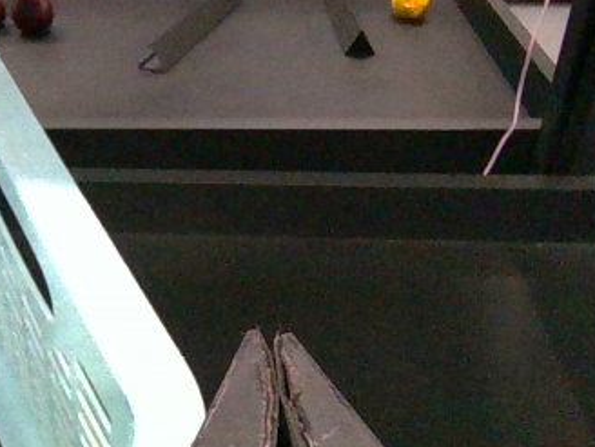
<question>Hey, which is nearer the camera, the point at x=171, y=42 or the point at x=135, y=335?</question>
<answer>The point at x=135, y=335.</answer>
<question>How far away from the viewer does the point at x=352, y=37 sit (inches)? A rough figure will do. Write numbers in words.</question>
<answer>Forty-seven inches.</answer>
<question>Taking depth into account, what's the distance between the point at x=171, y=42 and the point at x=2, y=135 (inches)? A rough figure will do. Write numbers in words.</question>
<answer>Forty inches.</answer>
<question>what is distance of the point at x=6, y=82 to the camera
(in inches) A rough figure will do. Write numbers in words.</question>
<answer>Ten inches.</answer>
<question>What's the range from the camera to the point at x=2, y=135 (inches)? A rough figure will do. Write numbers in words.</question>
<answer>Nine inches.</answer>
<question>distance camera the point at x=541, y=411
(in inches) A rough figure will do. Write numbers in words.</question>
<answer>Twenty-five inches.</answer>
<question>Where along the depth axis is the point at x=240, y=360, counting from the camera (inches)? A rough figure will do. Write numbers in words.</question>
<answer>Four inches.</answer>
